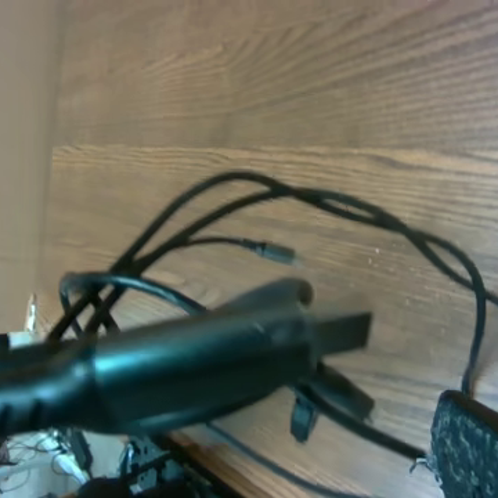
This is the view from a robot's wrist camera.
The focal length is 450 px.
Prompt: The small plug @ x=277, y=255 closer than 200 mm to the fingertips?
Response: no

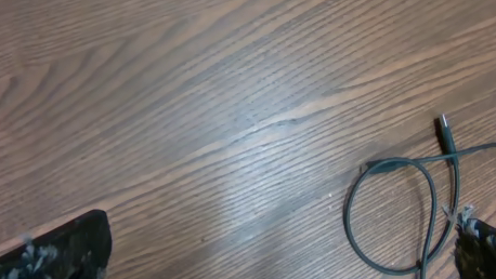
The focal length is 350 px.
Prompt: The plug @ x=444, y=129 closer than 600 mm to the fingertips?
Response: yes

